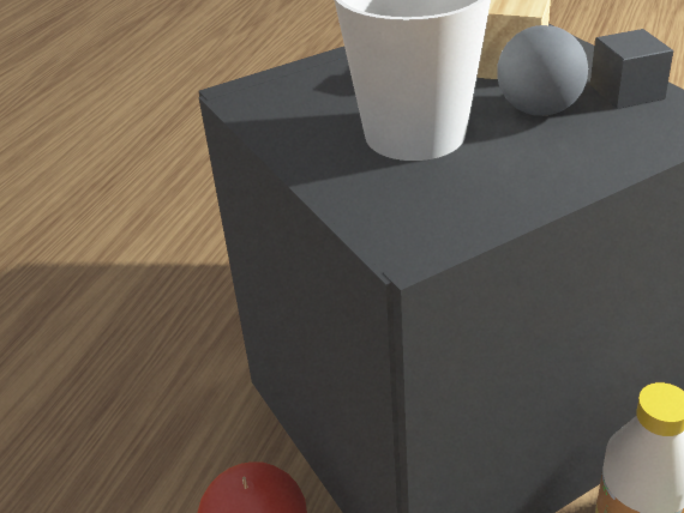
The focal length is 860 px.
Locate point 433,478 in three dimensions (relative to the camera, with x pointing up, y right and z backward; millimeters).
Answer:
(-137, 57, -538)

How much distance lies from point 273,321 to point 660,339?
0.911ft

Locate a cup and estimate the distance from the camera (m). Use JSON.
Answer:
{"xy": [413, 54], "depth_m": 0.465}

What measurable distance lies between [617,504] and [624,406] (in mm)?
100

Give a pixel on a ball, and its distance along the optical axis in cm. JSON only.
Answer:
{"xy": [543, 70], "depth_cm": 51.3}

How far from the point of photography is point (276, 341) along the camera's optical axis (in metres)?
0.66

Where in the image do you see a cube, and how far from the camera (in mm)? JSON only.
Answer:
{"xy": [630, 67], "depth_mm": 535}

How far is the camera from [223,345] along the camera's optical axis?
821mm

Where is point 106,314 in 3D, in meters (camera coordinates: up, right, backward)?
(-0.057, -0.232, -0.867)

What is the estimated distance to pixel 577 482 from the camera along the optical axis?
649mm

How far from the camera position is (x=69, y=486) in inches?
27.91

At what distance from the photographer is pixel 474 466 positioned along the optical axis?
557 millimetres

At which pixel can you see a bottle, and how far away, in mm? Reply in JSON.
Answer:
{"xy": [646, 488], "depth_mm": 520}

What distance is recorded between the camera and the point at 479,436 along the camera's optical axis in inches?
21.28

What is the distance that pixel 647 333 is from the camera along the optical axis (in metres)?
0.59

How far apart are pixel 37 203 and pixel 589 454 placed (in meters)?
0.70

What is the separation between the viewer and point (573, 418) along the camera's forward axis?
0.59m
